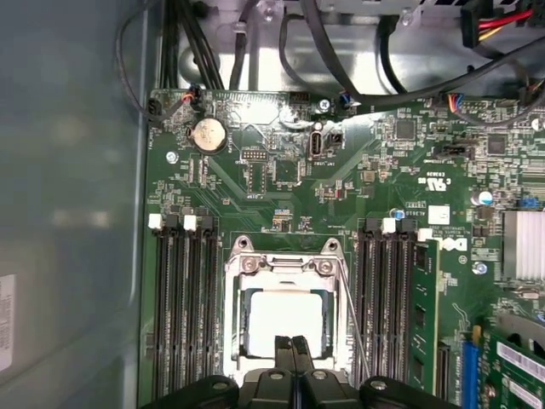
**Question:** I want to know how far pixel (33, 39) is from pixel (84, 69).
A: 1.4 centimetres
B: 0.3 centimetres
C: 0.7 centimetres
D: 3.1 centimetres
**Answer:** D: 3.1 centimetres

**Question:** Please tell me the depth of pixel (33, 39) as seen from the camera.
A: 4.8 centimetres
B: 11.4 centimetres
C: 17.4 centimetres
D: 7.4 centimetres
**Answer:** B: 11.4 centimetres

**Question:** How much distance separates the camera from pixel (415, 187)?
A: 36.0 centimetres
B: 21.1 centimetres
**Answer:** B: 21.1 centimetres

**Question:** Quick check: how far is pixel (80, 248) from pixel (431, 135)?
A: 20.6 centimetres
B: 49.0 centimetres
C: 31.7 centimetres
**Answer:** A: 20.6 centimetres

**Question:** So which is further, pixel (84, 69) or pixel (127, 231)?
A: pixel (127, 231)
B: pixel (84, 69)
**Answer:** A: pixel (127, 231)

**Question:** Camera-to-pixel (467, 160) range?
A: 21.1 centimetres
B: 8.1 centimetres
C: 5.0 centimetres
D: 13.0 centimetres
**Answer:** A: 21.1 centimetres

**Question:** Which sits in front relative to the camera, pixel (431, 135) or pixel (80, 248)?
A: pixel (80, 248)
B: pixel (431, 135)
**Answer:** A: pixel (80, 248)

